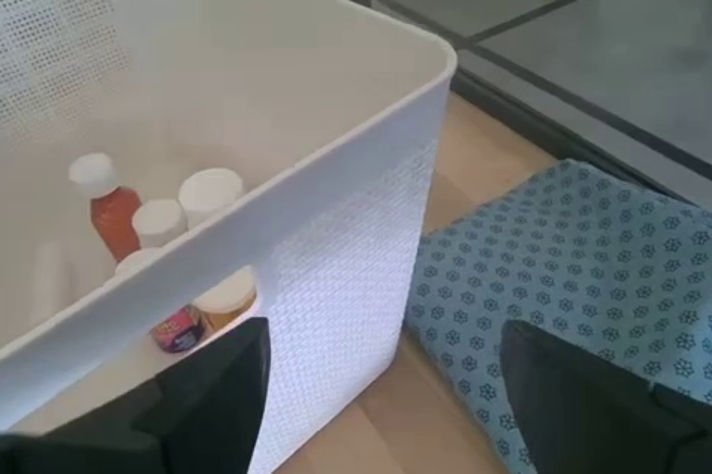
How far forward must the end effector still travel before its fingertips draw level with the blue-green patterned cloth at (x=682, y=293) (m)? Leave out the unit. 0.165
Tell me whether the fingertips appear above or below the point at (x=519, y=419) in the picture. above
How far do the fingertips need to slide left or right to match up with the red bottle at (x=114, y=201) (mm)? 176 left
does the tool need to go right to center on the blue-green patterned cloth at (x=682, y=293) yes
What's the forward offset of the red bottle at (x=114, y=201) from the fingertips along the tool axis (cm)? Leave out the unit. 24.7
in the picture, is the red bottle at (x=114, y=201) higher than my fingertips yes
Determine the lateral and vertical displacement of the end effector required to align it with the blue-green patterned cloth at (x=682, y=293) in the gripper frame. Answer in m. 0.189 right, 0.057 down
